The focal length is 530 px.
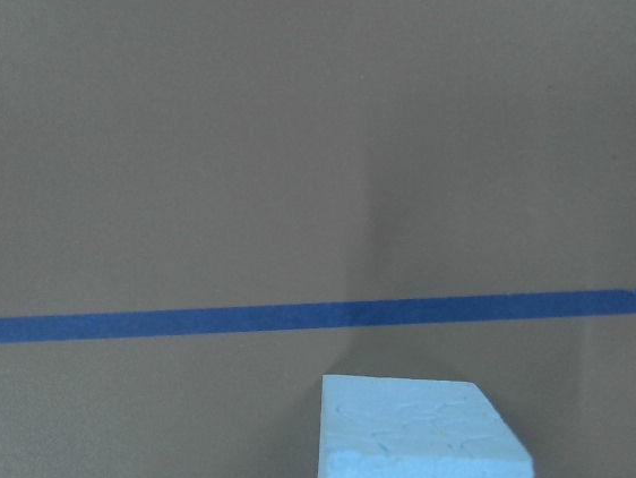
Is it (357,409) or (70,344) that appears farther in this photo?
(70,344)

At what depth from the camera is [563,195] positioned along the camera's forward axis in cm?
19.6

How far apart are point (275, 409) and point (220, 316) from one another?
0.043 m

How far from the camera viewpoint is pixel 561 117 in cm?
19.3

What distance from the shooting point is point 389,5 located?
188mm

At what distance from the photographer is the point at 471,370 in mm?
203

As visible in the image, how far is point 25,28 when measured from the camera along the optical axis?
0.618 feet

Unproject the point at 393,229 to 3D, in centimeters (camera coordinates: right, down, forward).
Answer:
(2.8, -0.4, 19.7)

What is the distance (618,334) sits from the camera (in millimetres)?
202

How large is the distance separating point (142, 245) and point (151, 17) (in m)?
0.082

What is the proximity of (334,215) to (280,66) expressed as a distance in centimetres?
5.7

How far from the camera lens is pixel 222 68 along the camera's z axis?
19.0 cm

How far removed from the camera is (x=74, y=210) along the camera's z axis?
195mm

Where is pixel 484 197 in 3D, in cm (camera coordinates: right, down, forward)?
(6.2, -1.5, 19.6)

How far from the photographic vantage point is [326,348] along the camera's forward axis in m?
0.202

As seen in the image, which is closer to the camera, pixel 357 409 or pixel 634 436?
pixel 357 409

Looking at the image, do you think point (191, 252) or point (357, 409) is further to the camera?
point (191, 252)

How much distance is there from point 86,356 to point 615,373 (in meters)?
0.205

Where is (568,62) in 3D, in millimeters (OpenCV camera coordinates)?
(91, -64, 191)

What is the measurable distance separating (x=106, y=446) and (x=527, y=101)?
207mm

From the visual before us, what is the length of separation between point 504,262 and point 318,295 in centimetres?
7.1
